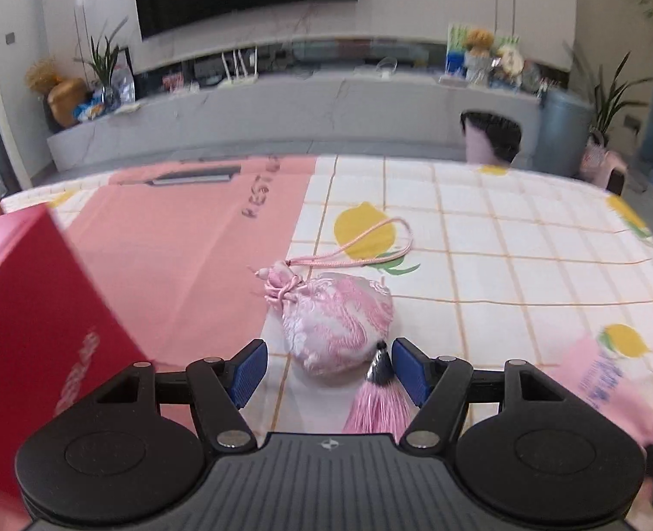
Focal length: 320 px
[request] Q: distance between pixel column 378, row 140 and pixel column 216, row 259 in m? A rough figure will do. Return JSON.
[reply] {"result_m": 1.4}
[request] Estimate the true distance between pixel column 132, row 123 and pixel column 86, row 157. In m, please. A rough figure will do. Return JSON.
[reply] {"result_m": 0.6}
[request] Of the two, pixel column 132, row 123 and pixel column 216, row 259, which one is farther back? Return JSON.
[reply] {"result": "pixel column 132, row 123"}
[request] Please estimate how far pixel column 165, row 153 lies from pixel column 70, row 176. In m, please. A rough figure will do. Return JSON.
[reply] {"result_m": 0.8}
[request] Depth-wise, pixel column 86, row 157 or pixel column 378, row 140: which comes first? Return JSON.
[reply] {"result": "pixel column 378, row 140"}
[request] Pixel column 72, row 178 is how far from the camera in m? A rough figure will do. Return JSON.
[reply] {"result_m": 1.6}
[request] Estimate how far from the lens pixel column 165, row 153 is. In m, please. A rough figure will do. Return JSON.
[reply] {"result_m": 1.5}
[request] Pixel column 70, row 176 — depth in m? A rough figure will do. Return JSON.
[reply] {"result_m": 1.6}
